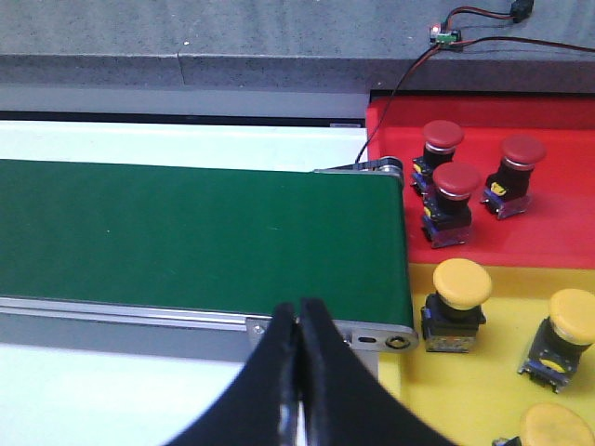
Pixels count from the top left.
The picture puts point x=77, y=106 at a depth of 58.8cm.
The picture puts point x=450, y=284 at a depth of 30.5cm.
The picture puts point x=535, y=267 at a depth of 36.9cm.
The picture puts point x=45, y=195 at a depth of 39.6cm.
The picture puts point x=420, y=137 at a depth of 54.3cm.
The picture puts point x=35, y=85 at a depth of 55.6cm.
